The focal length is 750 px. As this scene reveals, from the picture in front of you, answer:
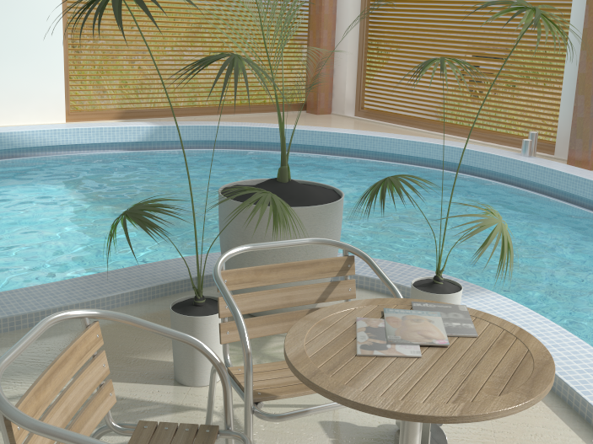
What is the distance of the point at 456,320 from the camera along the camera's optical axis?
2.13 m

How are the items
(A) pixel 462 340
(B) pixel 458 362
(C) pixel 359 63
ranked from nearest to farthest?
(B) pixel 458 362
(A) pixel 462 340
(C) pixel 359 63

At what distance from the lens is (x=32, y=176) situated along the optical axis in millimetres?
8149

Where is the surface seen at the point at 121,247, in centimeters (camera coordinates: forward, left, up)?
(588, 135, -19)

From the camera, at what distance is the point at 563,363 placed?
3.35m

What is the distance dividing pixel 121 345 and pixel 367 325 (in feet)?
6.09

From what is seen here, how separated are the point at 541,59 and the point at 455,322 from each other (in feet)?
27.0

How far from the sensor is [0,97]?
9.48 meters

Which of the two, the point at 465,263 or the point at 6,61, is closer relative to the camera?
the point at 465,263

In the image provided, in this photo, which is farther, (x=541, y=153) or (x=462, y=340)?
(x=541, y=153)

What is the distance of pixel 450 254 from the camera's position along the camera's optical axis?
5.98m

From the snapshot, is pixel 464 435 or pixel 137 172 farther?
pixel 137 172

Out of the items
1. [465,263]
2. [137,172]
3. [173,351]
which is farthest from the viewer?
[137,172]

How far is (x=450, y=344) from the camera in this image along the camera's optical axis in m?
1.99

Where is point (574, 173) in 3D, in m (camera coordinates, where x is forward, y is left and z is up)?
(7.76, -2.94, 0.52)

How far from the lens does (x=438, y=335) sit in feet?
6.60

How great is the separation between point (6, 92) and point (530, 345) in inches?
348

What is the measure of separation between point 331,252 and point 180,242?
2.46m

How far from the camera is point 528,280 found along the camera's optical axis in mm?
5425

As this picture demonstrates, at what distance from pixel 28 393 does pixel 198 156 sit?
799 centimetres

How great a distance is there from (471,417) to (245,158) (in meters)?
8.13

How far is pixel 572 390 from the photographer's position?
3.12m

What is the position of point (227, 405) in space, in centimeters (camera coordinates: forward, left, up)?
(223, 20, -54)
